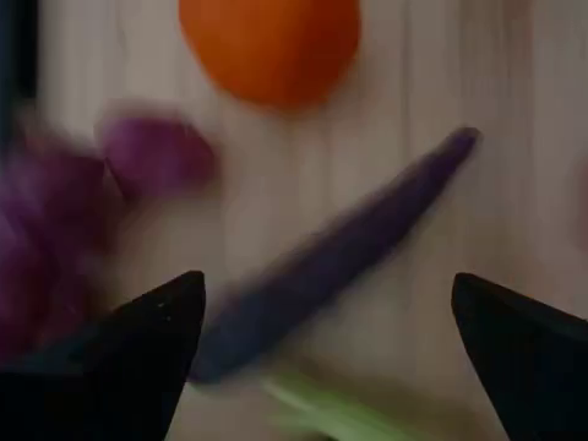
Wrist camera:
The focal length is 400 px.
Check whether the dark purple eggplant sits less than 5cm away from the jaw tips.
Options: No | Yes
No
